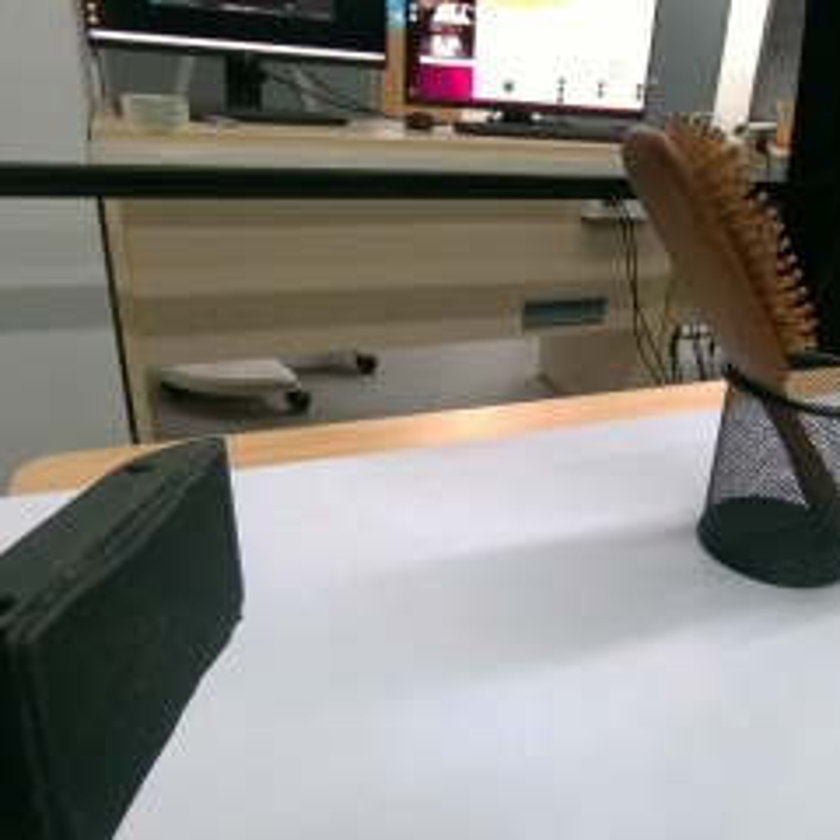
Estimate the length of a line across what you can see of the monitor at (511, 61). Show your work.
True size ≈ 59.3 cm
Edges: (407, 61), (649, 61)
Size in the image = 649 - 407 = 242 px
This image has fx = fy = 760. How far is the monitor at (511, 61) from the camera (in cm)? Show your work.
Depth = focal length × true size / size in the image = 760 × 59.3 / 242 = 186.2 cm
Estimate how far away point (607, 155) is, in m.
1.609
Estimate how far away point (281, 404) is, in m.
2.036
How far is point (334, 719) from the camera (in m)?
0.283
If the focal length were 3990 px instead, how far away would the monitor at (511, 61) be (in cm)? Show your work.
Depth = focal length × true size / size in the image = 3990 × 59.3 / 242 = 977.7 cm
